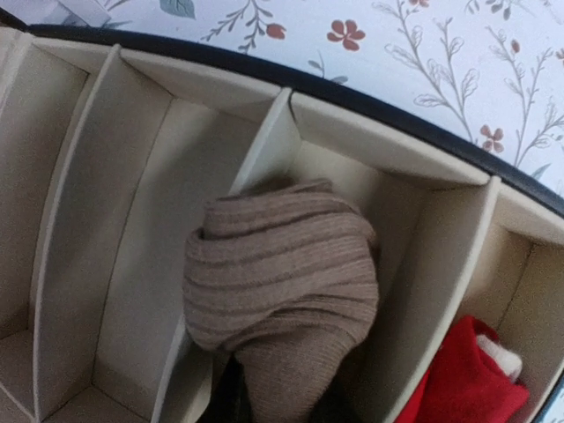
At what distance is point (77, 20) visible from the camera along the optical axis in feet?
0.372

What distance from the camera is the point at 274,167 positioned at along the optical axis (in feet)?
0.298

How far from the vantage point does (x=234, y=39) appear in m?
0.122

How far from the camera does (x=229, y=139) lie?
0.115 m

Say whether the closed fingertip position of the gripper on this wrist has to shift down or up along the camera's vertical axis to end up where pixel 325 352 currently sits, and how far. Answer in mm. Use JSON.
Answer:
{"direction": "up", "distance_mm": 17}

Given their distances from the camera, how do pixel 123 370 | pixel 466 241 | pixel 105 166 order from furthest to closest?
pixel 123 370
pixel 105 166
pixel 466 241

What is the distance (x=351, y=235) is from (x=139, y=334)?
107mm

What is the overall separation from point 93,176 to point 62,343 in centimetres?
7.4

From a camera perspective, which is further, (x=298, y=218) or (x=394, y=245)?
(x=394, y=245)

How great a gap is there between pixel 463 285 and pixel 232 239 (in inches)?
2.32

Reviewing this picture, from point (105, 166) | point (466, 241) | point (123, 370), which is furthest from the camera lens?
point (123, 370)

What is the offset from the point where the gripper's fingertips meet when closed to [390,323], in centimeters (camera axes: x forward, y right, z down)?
(0.0, 3.8, -1.1)

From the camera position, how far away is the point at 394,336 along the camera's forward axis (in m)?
0.087

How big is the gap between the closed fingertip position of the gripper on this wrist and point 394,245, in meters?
0.059

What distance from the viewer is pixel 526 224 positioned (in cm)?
7.8

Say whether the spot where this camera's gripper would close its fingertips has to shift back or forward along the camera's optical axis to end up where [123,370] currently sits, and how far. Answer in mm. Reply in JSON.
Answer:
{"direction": "forward", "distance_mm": 28}

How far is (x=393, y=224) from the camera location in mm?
108

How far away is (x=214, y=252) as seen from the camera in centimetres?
7.2

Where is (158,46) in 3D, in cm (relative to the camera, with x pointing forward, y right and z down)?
(7.6, -3.6, -4.8)

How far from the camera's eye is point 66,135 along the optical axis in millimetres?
125

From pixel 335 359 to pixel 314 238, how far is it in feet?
0.102

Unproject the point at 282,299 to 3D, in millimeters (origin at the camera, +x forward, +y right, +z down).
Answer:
(69, 1, 22)

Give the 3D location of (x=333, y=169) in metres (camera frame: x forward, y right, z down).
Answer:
(0.111, 0.020, -0.014)

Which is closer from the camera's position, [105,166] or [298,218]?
[298,218]

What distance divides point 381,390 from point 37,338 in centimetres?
12.3

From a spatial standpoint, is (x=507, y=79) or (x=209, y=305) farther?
(x=507, y=79)

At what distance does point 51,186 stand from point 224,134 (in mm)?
99
